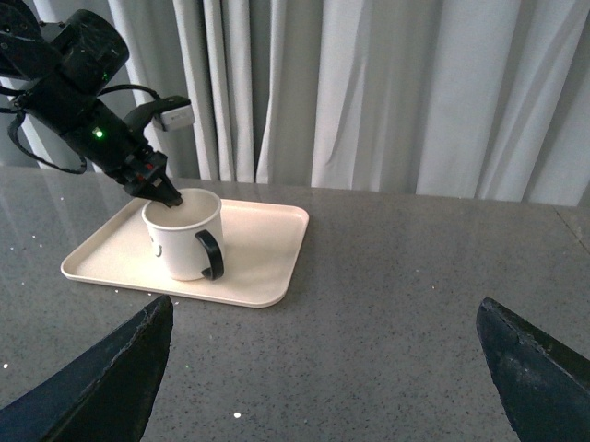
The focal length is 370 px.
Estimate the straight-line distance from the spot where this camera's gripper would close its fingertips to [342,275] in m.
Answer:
0.382

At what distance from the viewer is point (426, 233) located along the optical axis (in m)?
0.561

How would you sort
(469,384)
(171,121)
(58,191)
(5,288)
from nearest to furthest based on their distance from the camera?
1. (469,384)
2. (171,121)
3. (5,288)
4. (58,191)

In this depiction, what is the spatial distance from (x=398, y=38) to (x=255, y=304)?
16.62 inches

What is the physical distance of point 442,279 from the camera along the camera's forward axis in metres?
0.468

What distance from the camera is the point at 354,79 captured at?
542mm

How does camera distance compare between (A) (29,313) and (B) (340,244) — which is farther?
(B) (340,244)

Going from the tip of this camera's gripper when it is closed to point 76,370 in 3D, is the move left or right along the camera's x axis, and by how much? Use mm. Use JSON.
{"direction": "left", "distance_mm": 49}

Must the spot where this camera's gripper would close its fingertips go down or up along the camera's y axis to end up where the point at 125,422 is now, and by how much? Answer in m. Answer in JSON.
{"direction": "down", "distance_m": 0.019}

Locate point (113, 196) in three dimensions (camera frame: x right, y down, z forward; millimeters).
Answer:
(-335, -53, 674)

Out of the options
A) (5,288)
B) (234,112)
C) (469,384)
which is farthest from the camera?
(234,112)

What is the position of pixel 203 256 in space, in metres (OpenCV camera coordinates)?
(-0.111, 0.037, 0.441)

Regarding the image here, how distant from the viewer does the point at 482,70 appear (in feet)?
1.671

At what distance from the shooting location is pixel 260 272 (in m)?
0.484

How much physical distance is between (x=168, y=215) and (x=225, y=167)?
24.9 centimetres

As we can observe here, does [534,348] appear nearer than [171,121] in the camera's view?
Yes

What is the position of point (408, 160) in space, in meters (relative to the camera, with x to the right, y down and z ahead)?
(0.201, -0.115, 0.649)

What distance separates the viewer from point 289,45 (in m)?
0.560

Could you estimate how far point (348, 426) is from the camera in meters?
0.309

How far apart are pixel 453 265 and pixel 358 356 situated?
0.210 meters

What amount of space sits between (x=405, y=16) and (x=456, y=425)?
1.656ft

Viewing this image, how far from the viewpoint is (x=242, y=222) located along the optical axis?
589 mm

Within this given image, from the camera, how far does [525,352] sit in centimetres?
8.1

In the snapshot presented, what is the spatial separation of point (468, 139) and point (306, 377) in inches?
17.54

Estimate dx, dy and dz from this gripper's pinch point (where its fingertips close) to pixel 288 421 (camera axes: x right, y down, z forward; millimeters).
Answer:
(-14, 146, 213)

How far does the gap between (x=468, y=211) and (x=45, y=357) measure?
62.2cm

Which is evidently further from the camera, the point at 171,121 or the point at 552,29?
the point at 552,29
